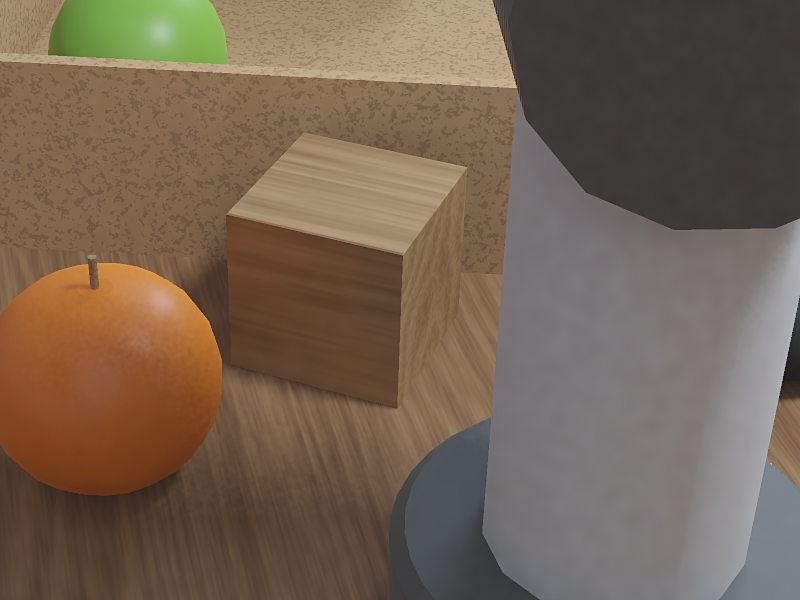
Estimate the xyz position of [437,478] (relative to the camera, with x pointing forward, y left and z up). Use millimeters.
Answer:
(428, -10, -48)

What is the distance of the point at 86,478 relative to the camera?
0.444 m

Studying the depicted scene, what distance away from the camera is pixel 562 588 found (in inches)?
15.15

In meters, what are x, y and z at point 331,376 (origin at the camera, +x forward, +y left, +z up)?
(0.512, 0.022, -0.025)

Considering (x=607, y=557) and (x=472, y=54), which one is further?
(x=472, y=54)

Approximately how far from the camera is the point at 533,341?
0.356m

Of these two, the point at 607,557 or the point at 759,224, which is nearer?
the point at 759,224

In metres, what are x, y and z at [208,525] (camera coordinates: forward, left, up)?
(0.461, 0.056, -0.065)

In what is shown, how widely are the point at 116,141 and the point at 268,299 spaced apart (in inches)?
3.71

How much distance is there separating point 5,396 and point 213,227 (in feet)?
0.491

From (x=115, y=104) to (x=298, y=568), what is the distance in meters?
0.188

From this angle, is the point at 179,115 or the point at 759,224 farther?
the point at 179,115

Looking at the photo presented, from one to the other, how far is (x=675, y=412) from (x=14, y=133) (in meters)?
0.296

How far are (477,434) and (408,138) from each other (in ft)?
0.463

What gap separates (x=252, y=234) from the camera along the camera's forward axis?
494 millimetres

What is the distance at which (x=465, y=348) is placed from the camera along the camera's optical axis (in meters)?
0.538

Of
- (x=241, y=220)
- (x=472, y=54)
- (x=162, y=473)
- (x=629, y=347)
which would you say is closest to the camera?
(x=629, y=347)

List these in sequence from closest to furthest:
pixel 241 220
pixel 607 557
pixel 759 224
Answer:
pixel 759 224 < pixel 607 557 < pixel 241 220

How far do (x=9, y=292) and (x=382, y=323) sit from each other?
0.483 ft

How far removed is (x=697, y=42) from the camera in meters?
0.284

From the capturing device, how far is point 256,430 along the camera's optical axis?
1.635ft

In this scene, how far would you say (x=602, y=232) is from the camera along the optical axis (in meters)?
0.329

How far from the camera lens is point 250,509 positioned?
1.534 feet
